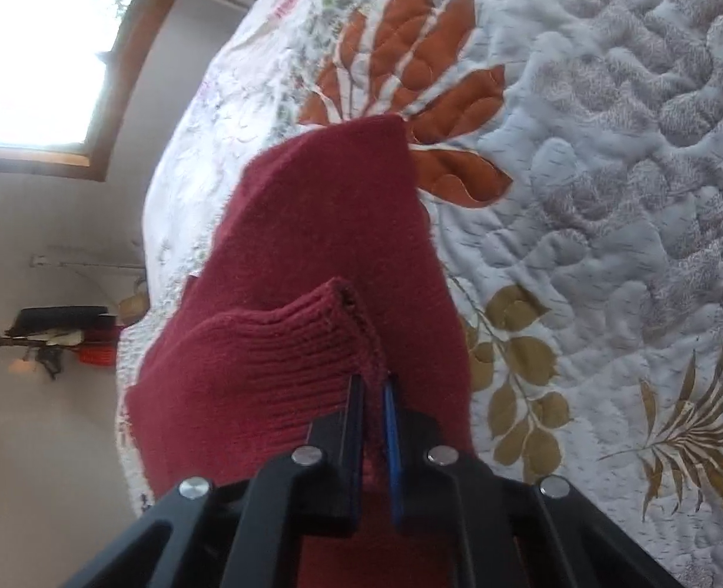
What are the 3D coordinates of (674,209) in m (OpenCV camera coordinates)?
(0.115, -0.032, 0.093)

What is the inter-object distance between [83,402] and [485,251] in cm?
268.0

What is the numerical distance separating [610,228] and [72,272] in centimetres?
302.3

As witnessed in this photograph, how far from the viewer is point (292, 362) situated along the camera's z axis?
0.424 feet

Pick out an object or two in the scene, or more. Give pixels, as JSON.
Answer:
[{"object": "bright window", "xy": [13, 47]}]

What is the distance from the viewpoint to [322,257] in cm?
12.8

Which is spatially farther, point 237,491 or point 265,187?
point 265,187

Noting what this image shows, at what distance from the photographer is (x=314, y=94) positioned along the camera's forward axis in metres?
0.181

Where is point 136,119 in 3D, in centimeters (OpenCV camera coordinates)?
(-122.6, -94.5, 151.3)

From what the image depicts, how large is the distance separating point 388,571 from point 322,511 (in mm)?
104

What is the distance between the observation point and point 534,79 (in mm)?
112

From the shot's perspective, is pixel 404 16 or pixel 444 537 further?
pixel 404 16

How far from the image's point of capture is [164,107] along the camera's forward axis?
60.13 inches

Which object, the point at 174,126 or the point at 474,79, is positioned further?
the point at 174,126

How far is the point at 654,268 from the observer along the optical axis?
0.105 metres

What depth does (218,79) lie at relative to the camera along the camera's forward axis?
81.4 centimetres

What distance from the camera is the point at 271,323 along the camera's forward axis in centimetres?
13.5

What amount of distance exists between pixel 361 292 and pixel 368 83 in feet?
0.365
